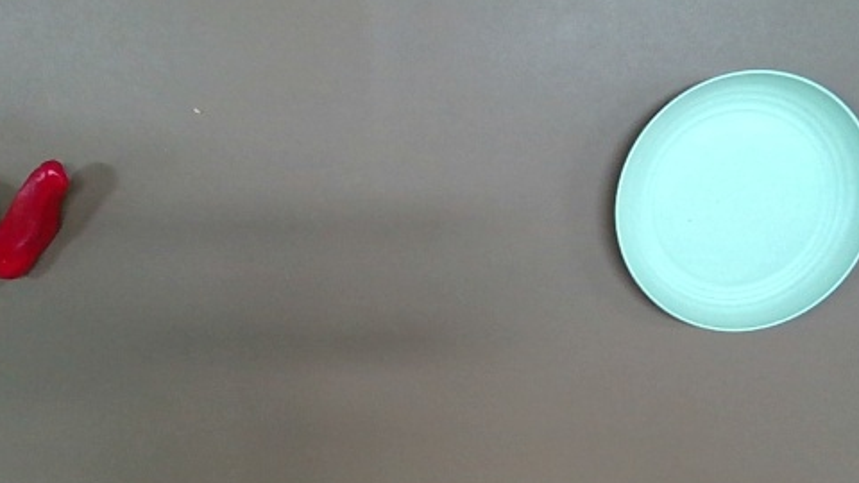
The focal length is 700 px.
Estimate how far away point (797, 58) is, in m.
0.57
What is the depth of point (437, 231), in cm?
62.7
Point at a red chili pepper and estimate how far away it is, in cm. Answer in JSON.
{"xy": [25, 220], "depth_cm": 60.1}
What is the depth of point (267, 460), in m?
0.70
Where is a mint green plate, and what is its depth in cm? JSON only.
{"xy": [748, 199], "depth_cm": 60.6}
